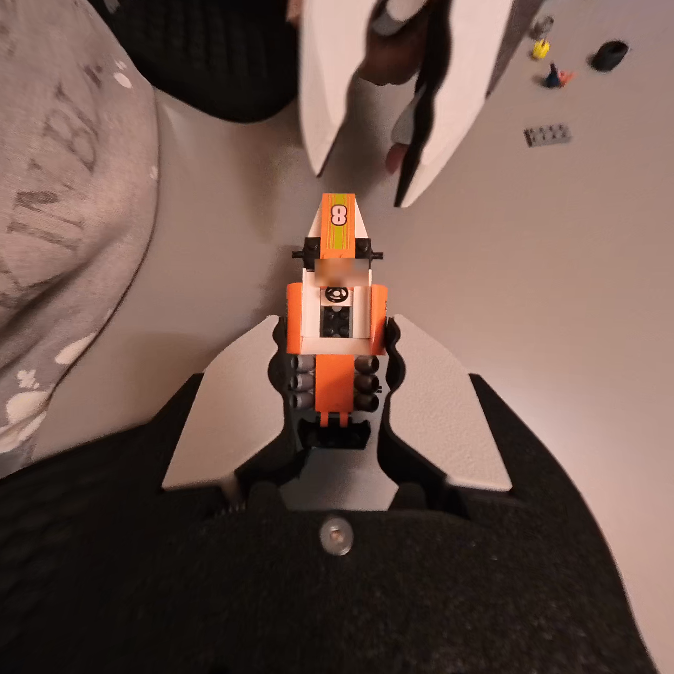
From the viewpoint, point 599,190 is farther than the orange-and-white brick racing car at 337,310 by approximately 0.086 m.
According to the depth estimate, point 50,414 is 0.184 m from the camera.
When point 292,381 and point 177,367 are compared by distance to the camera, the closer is point 292,381.
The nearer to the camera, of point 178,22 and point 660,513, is point 660,513.
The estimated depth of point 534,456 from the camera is 0.067 m.
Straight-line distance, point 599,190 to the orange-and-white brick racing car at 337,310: 0.243 m.
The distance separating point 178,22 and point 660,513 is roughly 0.498 m.
